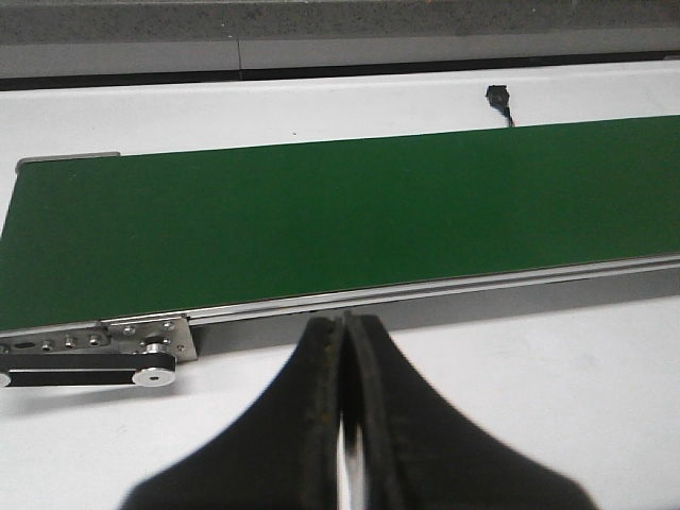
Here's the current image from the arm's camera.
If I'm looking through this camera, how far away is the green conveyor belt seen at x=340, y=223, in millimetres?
395
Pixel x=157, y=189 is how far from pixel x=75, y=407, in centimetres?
16.6
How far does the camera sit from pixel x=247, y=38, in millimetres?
557
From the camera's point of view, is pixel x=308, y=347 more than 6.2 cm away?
Yes.
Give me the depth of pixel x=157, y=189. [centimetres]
40.4
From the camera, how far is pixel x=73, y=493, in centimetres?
33.5
